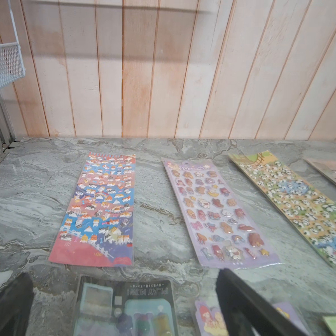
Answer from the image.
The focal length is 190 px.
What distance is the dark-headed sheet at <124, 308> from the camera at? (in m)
Approximately 0.170 m.

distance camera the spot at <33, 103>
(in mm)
Approximately 363 mm.

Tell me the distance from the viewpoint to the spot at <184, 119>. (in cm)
Approximately 47.2 cm.

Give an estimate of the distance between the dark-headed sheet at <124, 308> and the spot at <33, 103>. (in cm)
Approximately 41.0 cm.

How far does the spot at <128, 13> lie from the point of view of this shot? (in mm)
Approximately 340 mm.

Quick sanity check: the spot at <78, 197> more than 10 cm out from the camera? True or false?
True.

